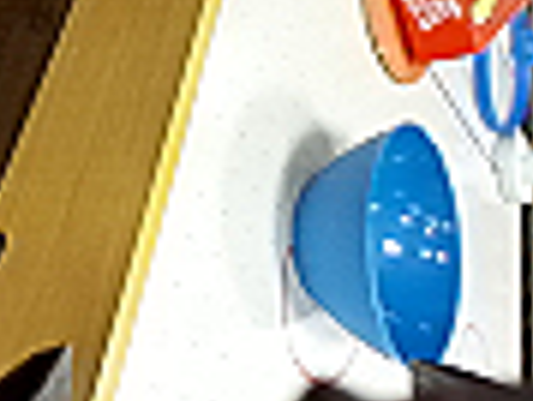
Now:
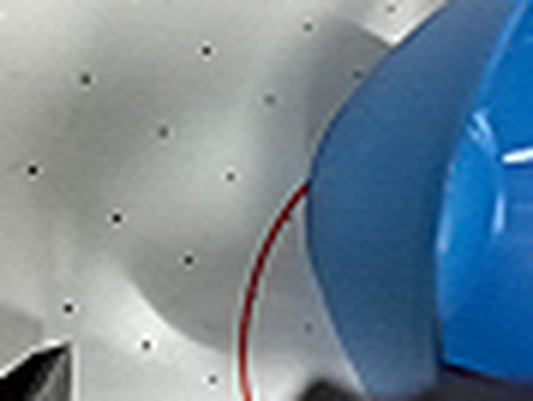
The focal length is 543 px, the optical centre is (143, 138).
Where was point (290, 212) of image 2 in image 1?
[291, 251]
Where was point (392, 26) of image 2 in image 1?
[311, 162]
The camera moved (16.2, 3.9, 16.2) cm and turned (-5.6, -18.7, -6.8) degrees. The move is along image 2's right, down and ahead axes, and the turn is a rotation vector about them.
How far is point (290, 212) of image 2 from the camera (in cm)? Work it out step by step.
Same point in image 1: (291, 251)
Lens distortion: small
Corrected for the turn = (291, 251) rotated by (5.6, 18.7, 6.8) degrees = (488, 240)
Parallax in x = 488 - 290 = 198 px
Pixels from centre = 488 - 143 = 345 px
Depth = (focal length * move right - pixels from centre * move ahead) / parallax = (543 * 16.2 - 345 * 16.2) / 198 = (8796.6 - 5589) / 198 = 3207.6 / 198 = 16.2 cm
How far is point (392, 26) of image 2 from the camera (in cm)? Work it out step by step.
Same point in image 1: (311, 162)
Lens distortion: small
Corrected for the turn = (311, 162) rotated by (5.6, 18.7, 6.8) degrees = (533, 143)
Parallax in x = 533 - 392 = 141 px
Pixels from centre = 533 - 143 = 390 px
Depth = (focal length * move right - pixels from centre * move ahead) / parallax = (543 * 16.2 - 390 * 16.2) / 141 = (8796.6 - 6318) / 141 = 2478.6 / 141 = 17.6 cm
